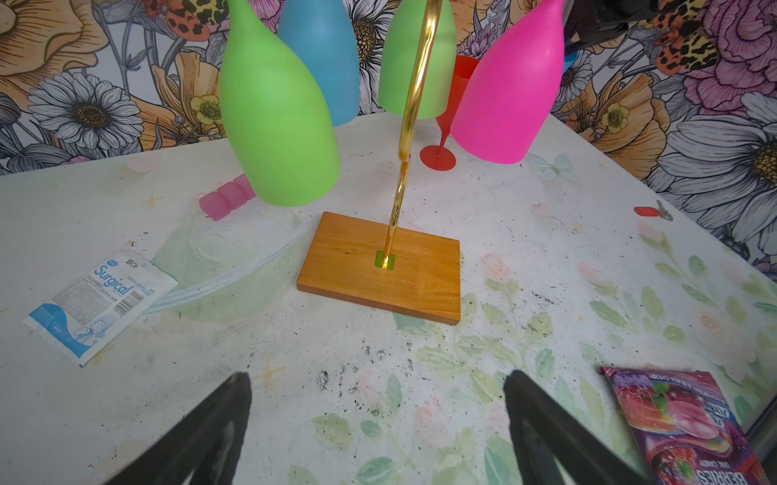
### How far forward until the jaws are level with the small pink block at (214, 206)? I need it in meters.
0.326 meters

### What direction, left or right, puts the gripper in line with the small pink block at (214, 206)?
left

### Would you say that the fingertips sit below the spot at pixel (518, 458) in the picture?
no

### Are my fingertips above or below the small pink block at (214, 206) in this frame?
below

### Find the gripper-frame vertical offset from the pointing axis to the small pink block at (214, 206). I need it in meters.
0.063 meters down

